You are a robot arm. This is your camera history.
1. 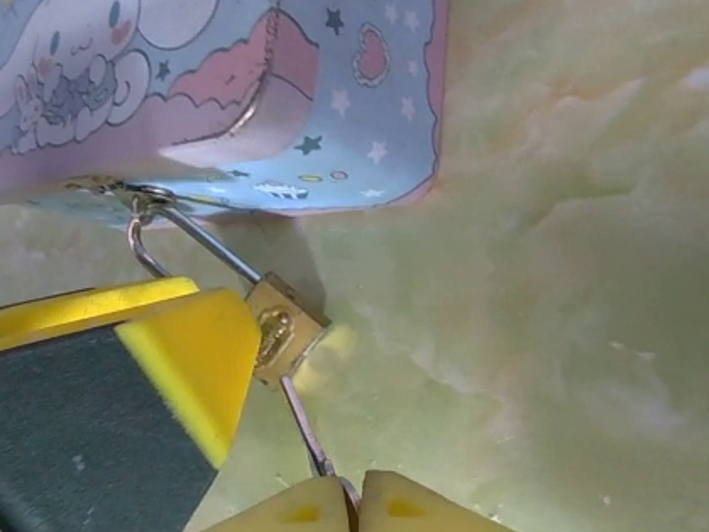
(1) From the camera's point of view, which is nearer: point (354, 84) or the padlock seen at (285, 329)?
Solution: point (354, 84)
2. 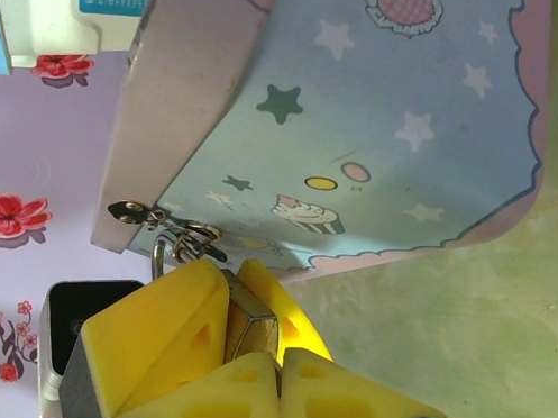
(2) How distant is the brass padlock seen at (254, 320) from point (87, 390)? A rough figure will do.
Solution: 42 mm
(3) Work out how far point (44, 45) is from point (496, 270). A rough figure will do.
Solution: 317 mm
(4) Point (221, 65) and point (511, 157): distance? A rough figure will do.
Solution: 58 mm
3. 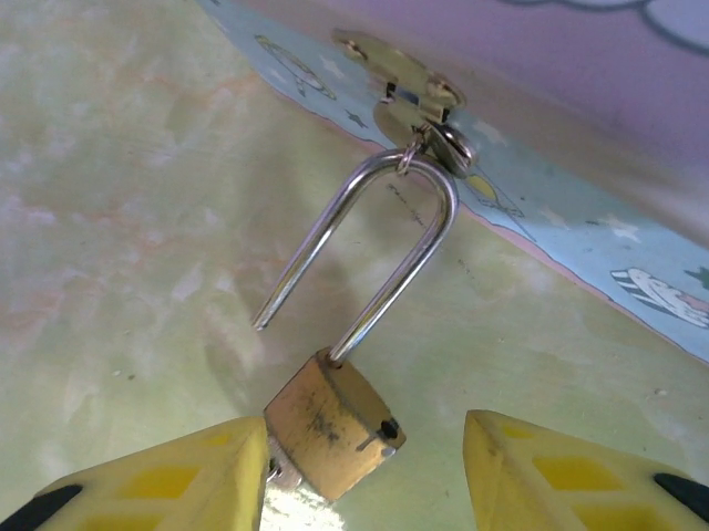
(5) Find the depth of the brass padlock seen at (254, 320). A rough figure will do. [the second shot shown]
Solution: 96 mm
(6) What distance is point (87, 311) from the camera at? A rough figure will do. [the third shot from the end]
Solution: 185 mm
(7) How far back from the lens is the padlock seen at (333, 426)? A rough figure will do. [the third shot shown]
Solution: 102 mm
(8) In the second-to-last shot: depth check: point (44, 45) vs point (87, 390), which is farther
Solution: point (44, 45)
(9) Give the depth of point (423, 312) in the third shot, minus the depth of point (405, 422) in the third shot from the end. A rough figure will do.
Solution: -72 mm
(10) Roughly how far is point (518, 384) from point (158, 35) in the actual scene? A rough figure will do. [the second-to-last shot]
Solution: 152 mm
